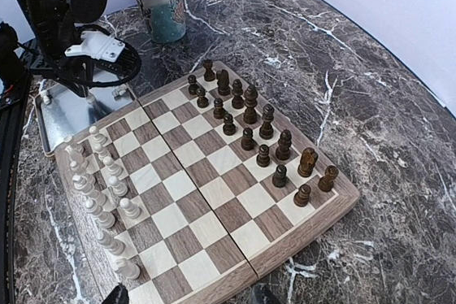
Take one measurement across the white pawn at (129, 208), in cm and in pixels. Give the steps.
Physical span ≈ 2.5 cm
Edges: (121, 199), (137, 216)
Apparent span = √((137 - 121)² + (216 - 199)²) = 23 px
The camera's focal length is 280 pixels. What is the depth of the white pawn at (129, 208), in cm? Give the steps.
Distance from the camera = focal length × physical span / apparent span = 280 × 2.5 / 23 = 30.4 cm
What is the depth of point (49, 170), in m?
0.384
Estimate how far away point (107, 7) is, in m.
0.681
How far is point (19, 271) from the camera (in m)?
0.297
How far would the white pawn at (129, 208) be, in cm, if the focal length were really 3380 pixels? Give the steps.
Distance from the camera = focal length × physical span / apparent span = 3380 × 2.5 / 23 = 367.4 cm
